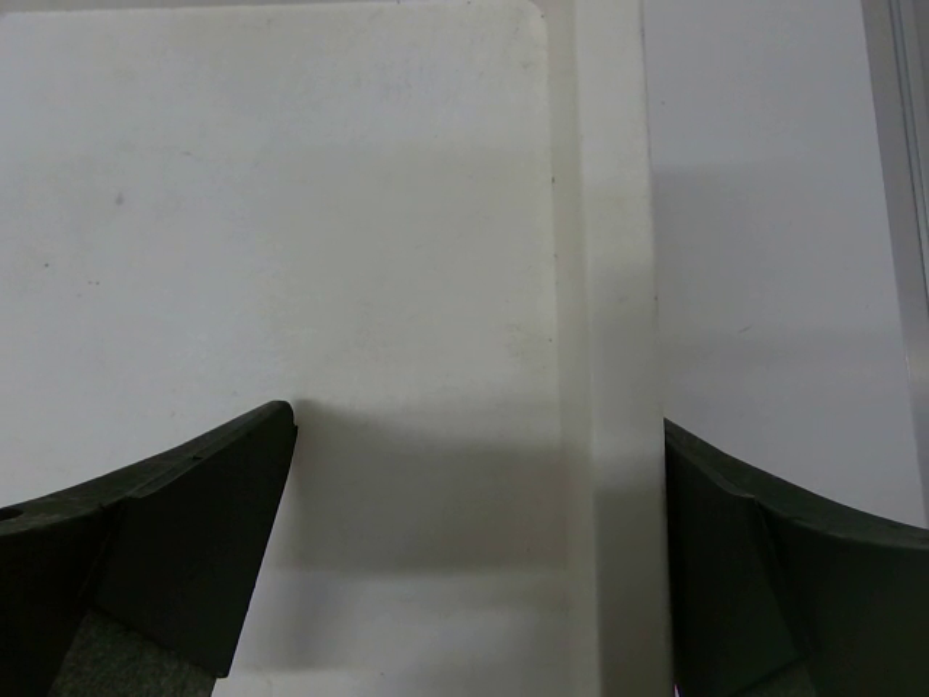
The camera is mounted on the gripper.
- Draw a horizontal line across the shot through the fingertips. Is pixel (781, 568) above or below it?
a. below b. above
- a. below
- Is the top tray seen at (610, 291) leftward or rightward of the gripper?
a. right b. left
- a. right
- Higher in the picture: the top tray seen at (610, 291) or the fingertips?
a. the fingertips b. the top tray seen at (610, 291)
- b. the top tray seen at (610, 291)
